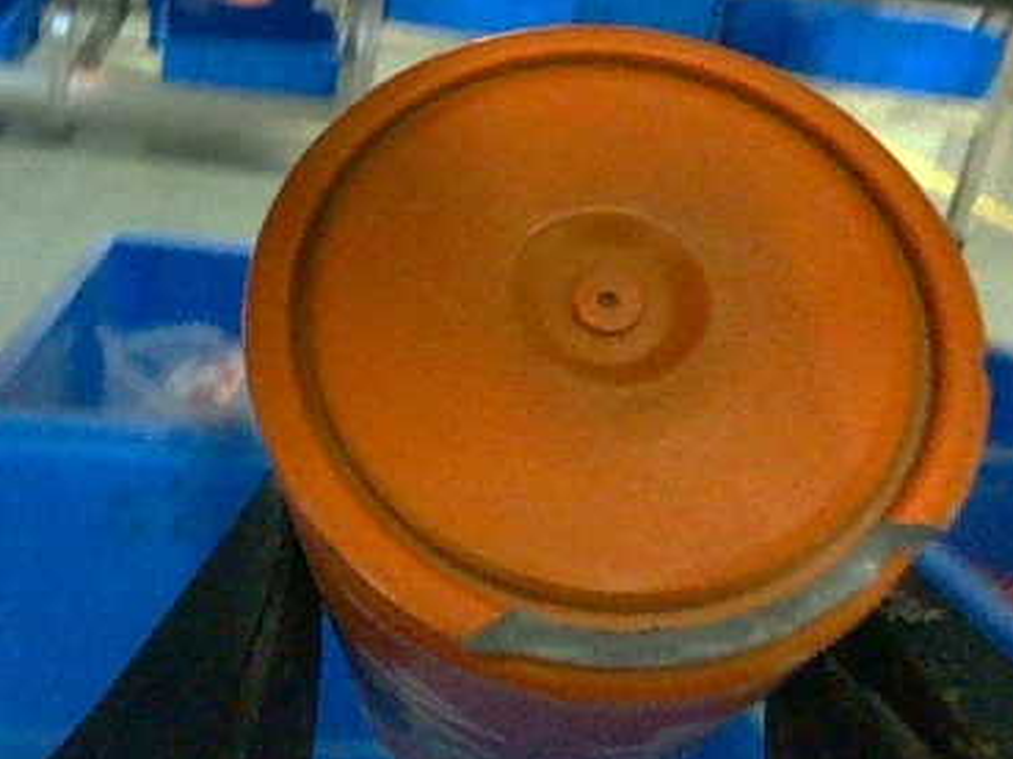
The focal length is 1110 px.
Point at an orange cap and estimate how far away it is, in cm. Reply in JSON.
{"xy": [619, 332], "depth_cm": 6.5}
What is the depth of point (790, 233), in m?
0.07
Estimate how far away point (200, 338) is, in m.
0.81
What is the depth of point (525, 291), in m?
0.07
